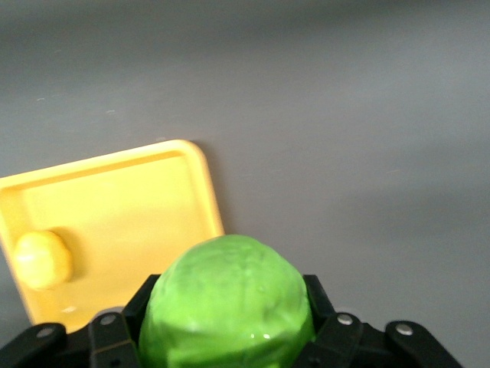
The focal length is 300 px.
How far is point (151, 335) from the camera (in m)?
0.114
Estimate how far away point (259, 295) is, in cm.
11.7
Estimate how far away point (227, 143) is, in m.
0.421
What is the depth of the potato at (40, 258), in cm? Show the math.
Real span ≈ 8.5 cm
Edges: (33, 232), (49, 288)
Apparent span = √((49 − 33)² + (288 − 232)²) = 58 px
Depth = focal length × real span / apparent span = 300 × 8.5 / 58 = 44.0 cm
